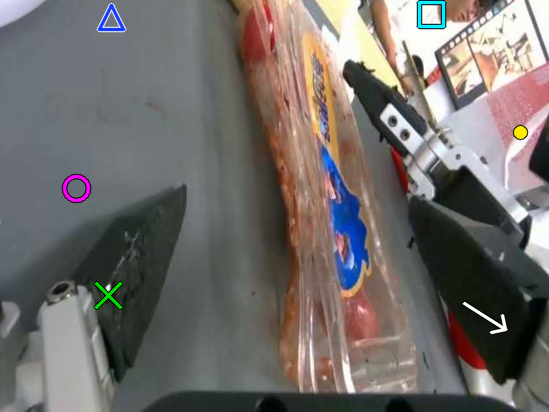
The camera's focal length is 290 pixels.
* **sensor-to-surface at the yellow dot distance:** 13.0 inches
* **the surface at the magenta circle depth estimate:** 4.0 inches
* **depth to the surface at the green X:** 2.9 inches
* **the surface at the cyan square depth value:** 70.6 inches
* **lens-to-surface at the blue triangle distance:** 5.5 inches
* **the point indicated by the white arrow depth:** 3.1 inches
